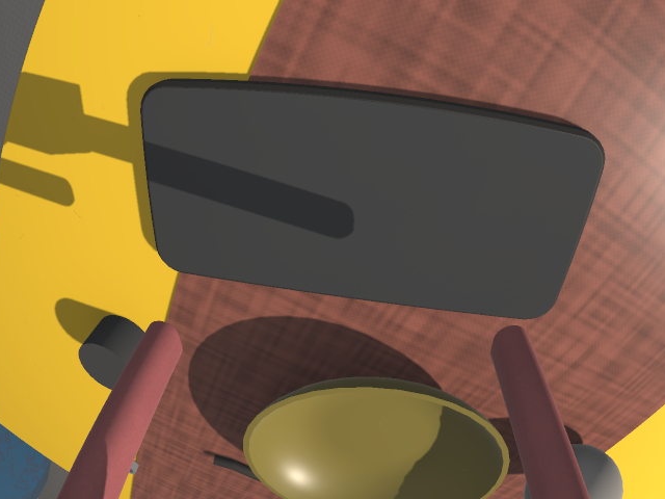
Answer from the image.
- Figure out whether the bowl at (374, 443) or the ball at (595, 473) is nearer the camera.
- the ball
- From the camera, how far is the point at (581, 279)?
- 15.8cm
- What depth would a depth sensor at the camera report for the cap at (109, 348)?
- 19.1cm
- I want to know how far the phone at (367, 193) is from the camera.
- 14.6cm
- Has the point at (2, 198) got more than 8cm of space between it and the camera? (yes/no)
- yes
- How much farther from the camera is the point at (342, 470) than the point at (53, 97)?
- 8.4cm
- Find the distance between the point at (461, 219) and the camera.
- 14.5cm
